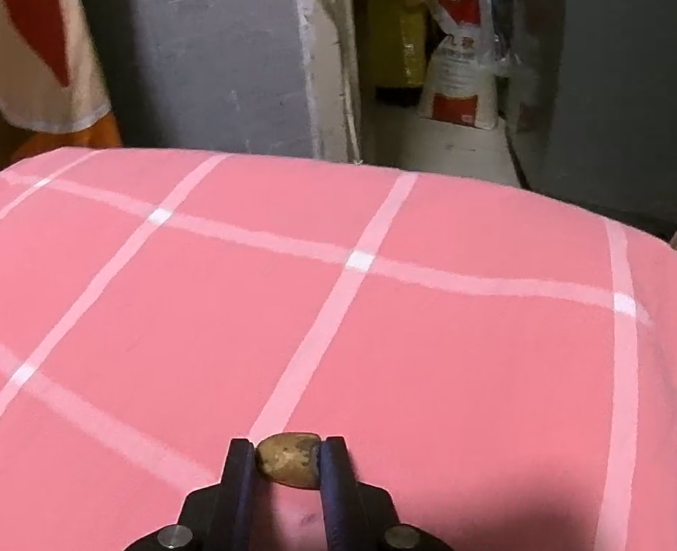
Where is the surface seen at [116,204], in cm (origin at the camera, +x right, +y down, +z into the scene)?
(-11.9, -4.2, 21.9)

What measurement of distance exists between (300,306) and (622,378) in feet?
0.382

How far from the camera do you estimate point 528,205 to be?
19.6cm

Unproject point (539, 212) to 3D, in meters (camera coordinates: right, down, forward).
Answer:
(0.093, -0.031, 0.190)

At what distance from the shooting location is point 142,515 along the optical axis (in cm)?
10.6

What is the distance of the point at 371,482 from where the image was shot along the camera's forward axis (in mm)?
112

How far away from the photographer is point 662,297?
5.94 inches

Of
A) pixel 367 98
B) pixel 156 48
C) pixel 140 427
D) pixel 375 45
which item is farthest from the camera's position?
pixel 375 45

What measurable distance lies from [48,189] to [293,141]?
0.405 meters

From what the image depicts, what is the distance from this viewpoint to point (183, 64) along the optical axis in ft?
1.751

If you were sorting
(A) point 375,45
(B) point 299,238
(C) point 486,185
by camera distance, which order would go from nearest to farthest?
1. (B) point 299,238
2. (C) point 486,185
3. (A) point 375,45

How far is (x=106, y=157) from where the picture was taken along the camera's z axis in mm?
260

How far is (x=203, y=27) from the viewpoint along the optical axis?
0.491m

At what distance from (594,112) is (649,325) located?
0.815 m

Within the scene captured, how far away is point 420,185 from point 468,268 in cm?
6.4

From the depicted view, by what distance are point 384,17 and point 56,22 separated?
1.139 m

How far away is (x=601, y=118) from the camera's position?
29.43 inches

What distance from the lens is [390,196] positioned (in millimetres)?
211

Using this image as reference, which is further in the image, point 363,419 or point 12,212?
point 12,212

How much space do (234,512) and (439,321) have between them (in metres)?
0.097

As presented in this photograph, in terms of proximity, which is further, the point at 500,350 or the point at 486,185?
the point at 486,185

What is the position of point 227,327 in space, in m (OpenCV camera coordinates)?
(-0.041, 0.019, 0.160)

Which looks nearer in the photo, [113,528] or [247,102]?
[113,528]
